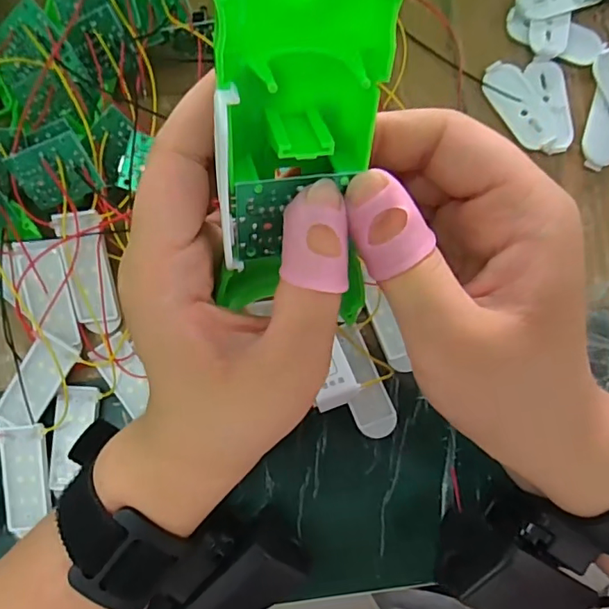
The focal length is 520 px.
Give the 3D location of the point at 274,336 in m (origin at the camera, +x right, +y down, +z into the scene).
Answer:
(-0.009, 0.010, 0.144)

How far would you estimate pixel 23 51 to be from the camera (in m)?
0.256

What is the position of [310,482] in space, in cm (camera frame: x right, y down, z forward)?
(0.3, 9.1, 24.9)

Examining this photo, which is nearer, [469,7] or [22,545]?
[22,545]

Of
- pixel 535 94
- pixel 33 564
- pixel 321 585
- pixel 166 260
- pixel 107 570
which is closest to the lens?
pixel 166 260

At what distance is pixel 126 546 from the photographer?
0.542 ft

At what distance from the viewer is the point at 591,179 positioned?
278mm

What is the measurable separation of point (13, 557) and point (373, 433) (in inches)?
6.61

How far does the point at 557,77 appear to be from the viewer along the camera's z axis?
0.288 metres

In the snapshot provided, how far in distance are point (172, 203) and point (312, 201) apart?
3.7 centimetres

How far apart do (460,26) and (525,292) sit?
20.7 centimetres

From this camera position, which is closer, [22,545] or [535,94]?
[22,545]

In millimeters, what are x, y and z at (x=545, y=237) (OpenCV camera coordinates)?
(64, -17, 146)

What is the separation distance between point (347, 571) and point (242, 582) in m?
0.068

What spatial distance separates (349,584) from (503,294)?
0.166 metres

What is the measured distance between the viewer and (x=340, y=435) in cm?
25.4

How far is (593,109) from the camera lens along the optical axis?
0.923ft

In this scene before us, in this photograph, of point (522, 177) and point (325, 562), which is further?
point (325, 562)

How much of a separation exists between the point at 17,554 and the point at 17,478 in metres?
0.053

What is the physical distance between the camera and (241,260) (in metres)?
0.158

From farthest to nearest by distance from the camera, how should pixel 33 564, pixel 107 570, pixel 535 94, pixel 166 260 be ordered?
pixel 535 94 → pixel 33 564 → pixel 107 570 → pixel 166 260

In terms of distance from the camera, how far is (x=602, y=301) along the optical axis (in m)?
0.268

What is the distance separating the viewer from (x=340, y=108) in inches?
5.95
